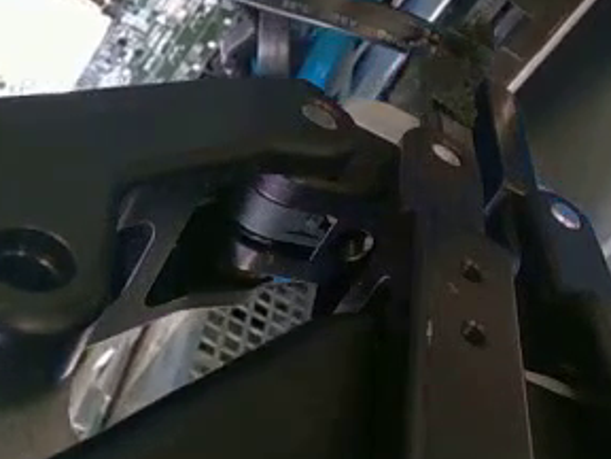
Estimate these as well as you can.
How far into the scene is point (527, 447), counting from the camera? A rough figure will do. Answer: That's 7cm.
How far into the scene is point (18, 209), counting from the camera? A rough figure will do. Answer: That's 8cm.
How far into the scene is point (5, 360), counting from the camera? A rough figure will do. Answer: That's 7cm.
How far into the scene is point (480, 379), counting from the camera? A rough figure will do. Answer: That's 8cm.
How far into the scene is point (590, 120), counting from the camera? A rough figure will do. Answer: That's 23cm.
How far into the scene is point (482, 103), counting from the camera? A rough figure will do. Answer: That's 14cm.
